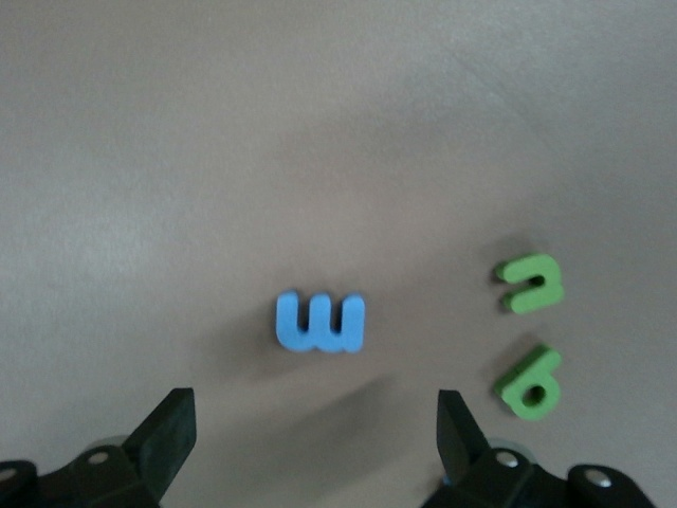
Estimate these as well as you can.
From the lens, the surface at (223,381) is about 0.181 m away.
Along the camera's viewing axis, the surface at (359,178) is 0.169 m out.
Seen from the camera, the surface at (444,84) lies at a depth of 0.164 m.
